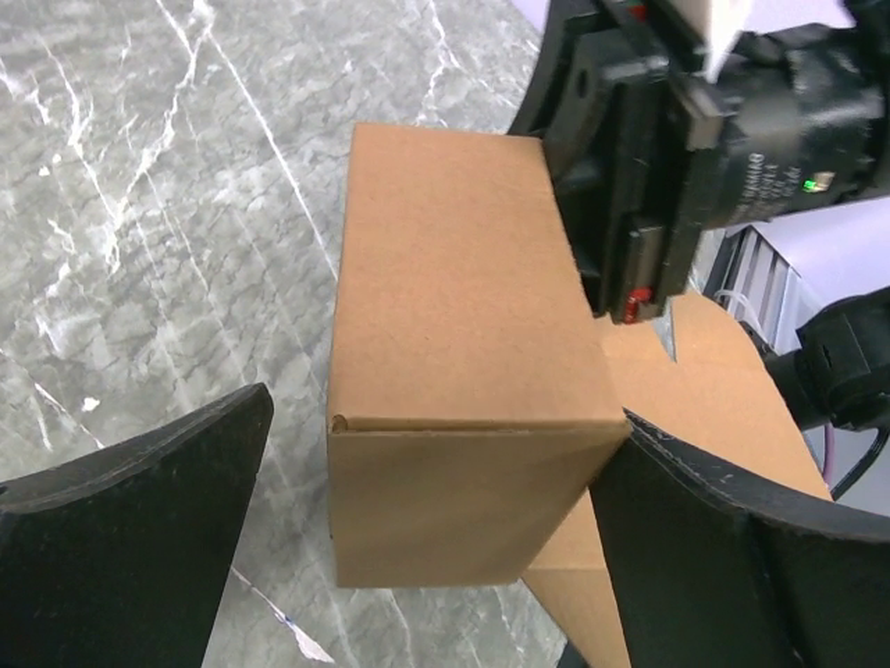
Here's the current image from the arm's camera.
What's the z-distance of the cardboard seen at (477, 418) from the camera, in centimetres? 10.6 cm
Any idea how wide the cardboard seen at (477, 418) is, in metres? 0.059 m
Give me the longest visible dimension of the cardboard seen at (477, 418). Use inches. 5.9 in
